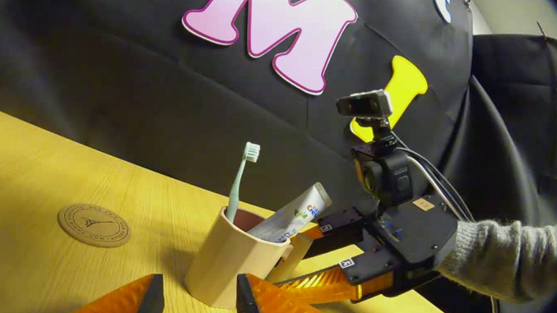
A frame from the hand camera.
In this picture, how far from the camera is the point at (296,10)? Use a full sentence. The distance from the camera to the point at (296,10) is 50.5 cm.
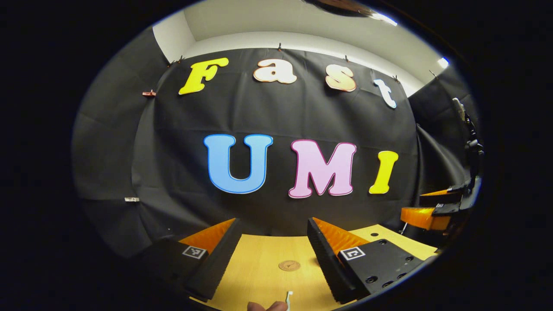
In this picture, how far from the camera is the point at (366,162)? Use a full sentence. The distance from the camera to the point at (366,162) is 65.0 cm.
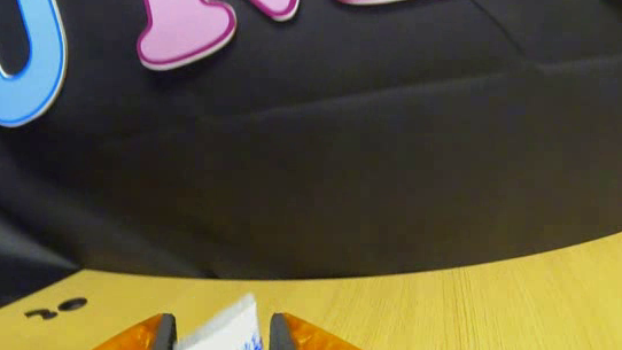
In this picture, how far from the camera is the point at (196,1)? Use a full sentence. The distance from the camera to the point at (196,1) is 31.8 cm.
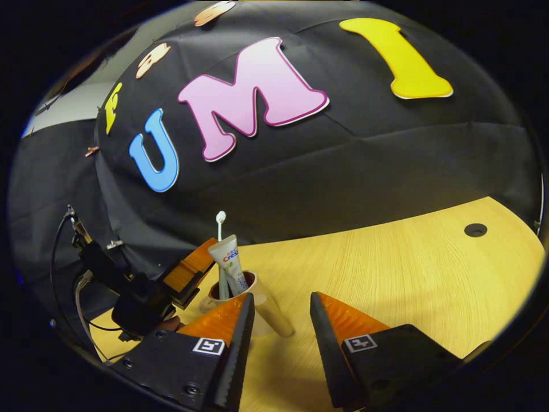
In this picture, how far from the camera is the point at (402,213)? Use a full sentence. The distance from the camera to the point at (402,213) is 37.1 cm.
